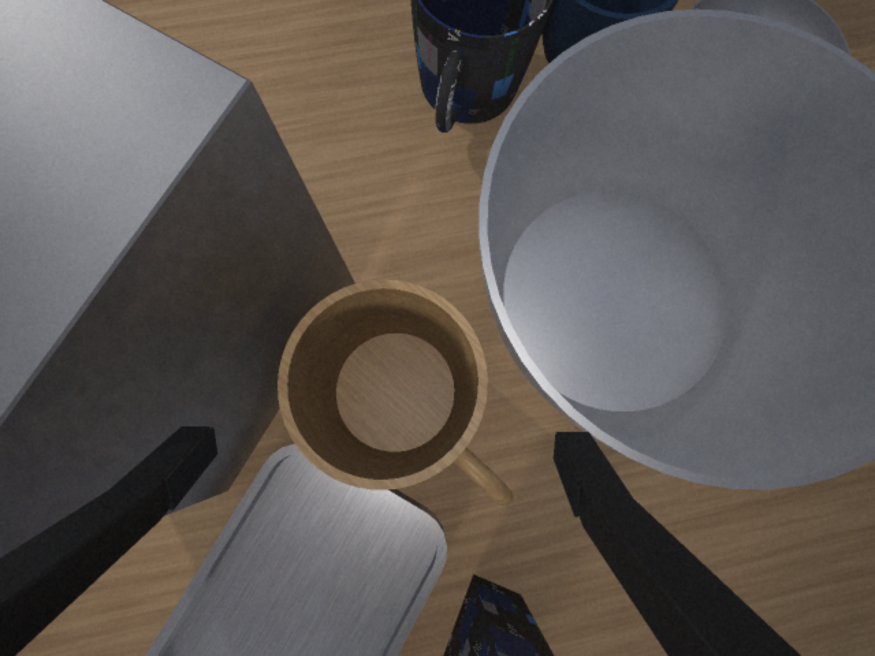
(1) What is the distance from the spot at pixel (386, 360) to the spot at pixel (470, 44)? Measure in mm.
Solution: 202
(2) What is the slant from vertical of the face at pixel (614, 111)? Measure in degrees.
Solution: 13
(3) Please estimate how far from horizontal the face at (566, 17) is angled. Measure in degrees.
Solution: 85
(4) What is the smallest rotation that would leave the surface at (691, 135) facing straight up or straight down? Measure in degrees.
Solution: 77
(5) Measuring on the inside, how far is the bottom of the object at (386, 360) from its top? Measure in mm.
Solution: 104
